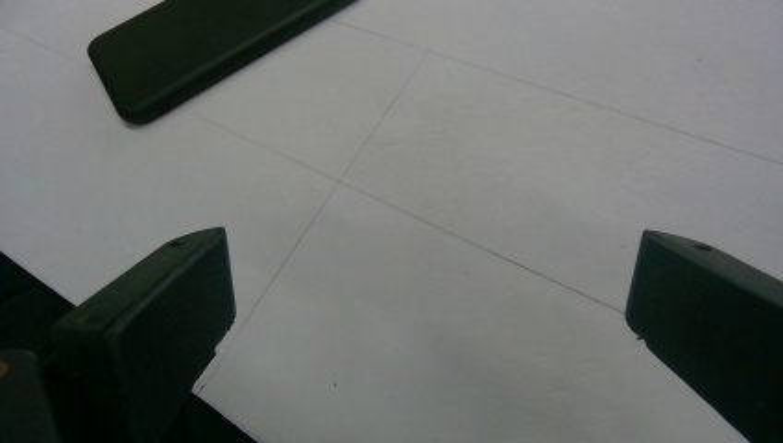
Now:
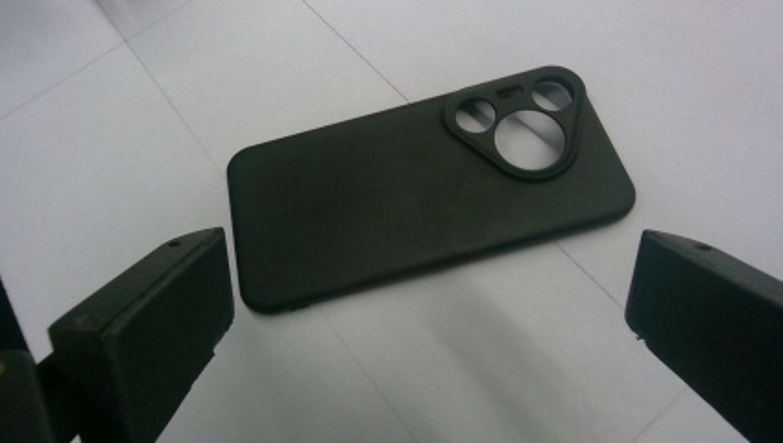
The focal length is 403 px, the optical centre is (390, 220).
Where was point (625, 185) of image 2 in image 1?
out of view
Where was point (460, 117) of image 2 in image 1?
out of view
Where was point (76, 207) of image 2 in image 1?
out of view
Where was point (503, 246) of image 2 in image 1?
[292, 25]
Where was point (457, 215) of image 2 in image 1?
[256, 19]
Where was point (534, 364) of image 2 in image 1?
[334, 83]
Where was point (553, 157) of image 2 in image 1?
out of view
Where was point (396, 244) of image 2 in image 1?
[220, 47]
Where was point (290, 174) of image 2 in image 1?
[137, 38]
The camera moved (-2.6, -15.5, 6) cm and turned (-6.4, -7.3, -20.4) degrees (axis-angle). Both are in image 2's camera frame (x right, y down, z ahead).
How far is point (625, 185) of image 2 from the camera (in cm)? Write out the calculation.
In image 1: out of view, so can't triangulate
Estimated depth ≈ 16.1 cm
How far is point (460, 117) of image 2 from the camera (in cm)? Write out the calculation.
In image 1: out of view, so can't triangulate
Estimated depth ≈ 18.4 cm
